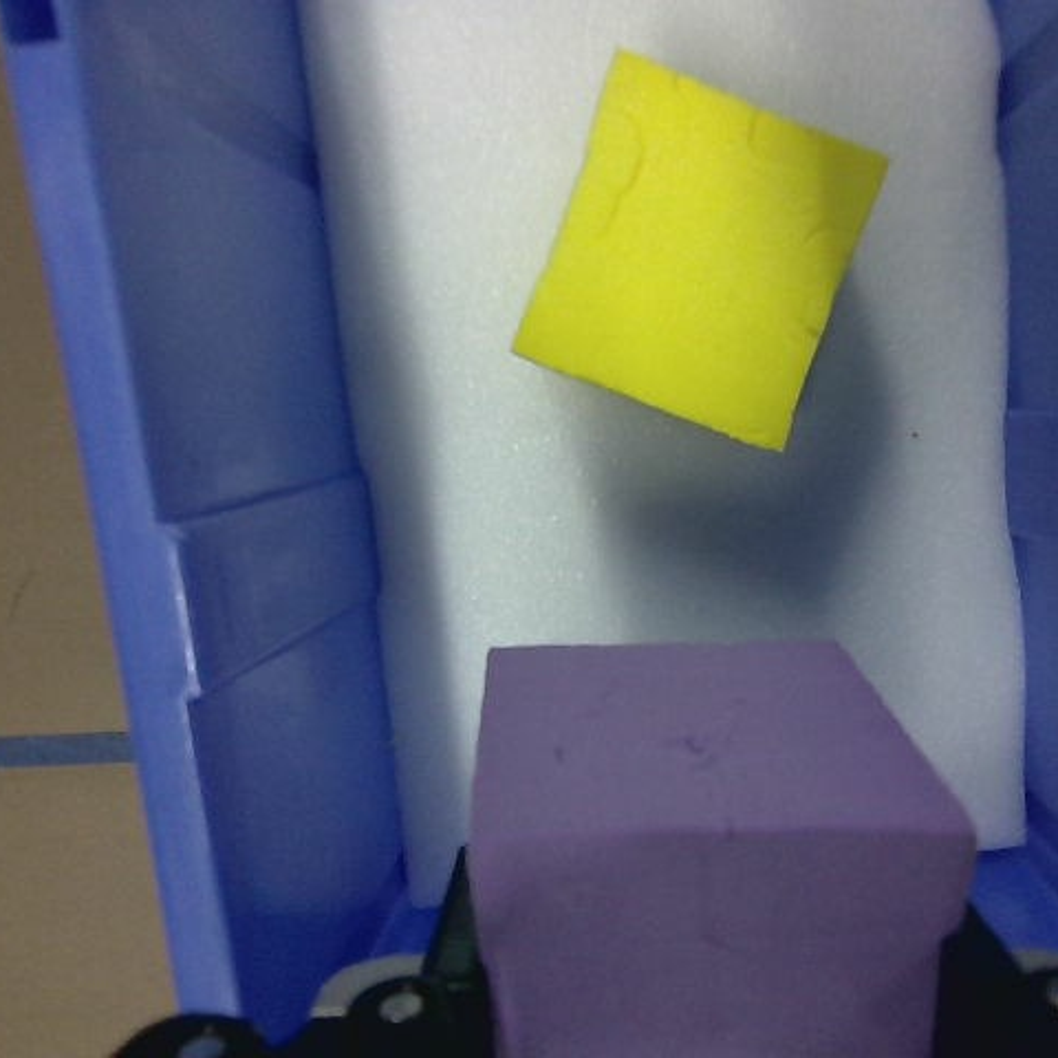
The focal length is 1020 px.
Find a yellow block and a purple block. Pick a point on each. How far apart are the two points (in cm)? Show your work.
Yellow block: at (717, 214), depth ≈ 20.4 cm
Purple block: at (721, 858), depth ≈ 12.4 cm
Difference across the image ≈ 10.3 cm
Depth difference = 20.4 - 12.4 = 8.0 cm
Straight-line distance = √(difference across the image² + depth difference²) = √(10.3² + 8.0²) = 13.0 cm
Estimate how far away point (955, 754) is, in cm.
28.0
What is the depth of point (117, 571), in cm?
17.1
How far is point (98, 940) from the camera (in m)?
0.333
